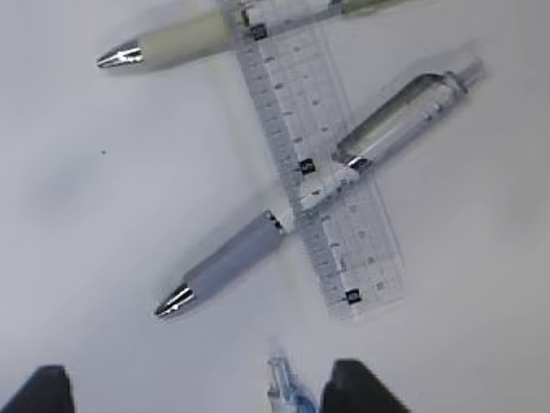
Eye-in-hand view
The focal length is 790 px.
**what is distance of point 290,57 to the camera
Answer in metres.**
It's about 0.288 m away.

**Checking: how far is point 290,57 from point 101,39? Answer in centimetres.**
My estimate is 6.8 cm.

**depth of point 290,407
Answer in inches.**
11.5 in or so.

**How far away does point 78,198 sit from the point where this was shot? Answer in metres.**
It's 0.284 m away.

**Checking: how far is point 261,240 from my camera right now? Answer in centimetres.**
About 28.7 cm.

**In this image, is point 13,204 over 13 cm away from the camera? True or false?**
True.

